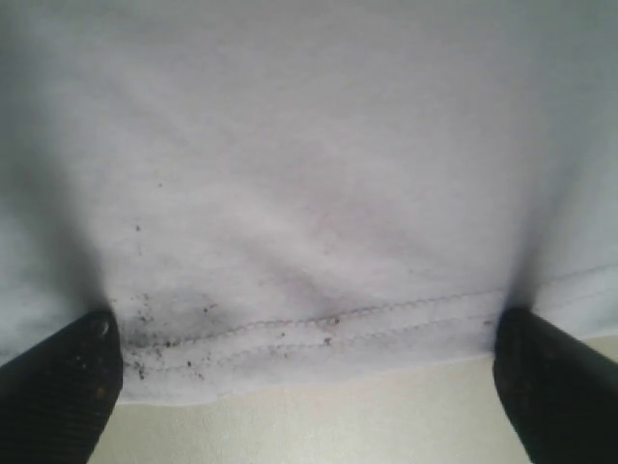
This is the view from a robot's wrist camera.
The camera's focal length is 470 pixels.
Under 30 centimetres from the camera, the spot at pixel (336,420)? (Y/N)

Y

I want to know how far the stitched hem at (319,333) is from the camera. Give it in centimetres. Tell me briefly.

The stitched hem at (319,333) sits 12.1 centimetres from the camera.

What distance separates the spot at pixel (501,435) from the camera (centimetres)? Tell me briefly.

The distance from the camera to the spot at pixel (501,435) is 13.9 centimetres.

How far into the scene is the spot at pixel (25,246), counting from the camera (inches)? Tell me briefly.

The spot at pixel (25,246) appears at a camera distance of 4.1 inches.

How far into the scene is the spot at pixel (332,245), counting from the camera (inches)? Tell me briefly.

The distance between the lens and the spot at pixel (332,245) is 4.4 inches.

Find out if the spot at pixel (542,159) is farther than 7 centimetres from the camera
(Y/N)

Y

